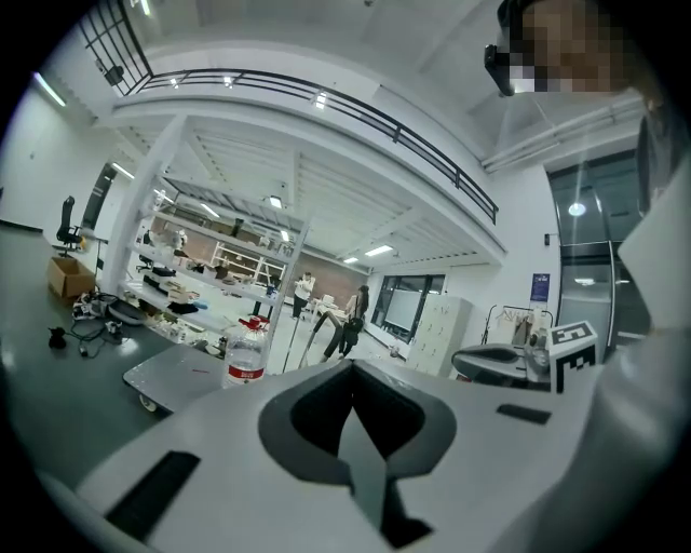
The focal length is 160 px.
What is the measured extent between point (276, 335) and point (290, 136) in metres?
3.39

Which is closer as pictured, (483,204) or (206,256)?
(483,204)

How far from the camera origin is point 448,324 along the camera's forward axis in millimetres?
2772

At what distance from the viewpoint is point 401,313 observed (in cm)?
526.8

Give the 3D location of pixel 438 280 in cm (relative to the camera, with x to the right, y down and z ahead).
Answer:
(255.2, 5.3, 427.1)

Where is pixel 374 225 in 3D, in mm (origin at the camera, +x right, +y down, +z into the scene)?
(558, -1162, 3436)

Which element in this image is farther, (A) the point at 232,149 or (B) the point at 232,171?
(B) the point at 232,171

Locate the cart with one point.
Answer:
[173,374]

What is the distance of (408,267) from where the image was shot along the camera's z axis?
5154 millimetres

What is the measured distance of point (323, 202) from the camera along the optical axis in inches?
122.43

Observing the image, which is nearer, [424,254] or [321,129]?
[321,129]

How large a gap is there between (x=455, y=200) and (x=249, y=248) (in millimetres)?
2560

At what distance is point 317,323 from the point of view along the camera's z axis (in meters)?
1.18

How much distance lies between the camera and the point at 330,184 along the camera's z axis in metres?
2.46

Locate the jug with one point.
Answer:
[246,352]

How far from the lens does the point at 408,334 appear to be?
456.0 centimetres

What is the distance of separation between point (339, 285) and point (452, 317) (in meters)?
4.25

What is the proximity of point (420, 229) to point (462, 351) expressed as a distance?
10.607 feet

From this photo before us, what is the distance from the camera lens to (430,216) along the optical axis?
6.756ft
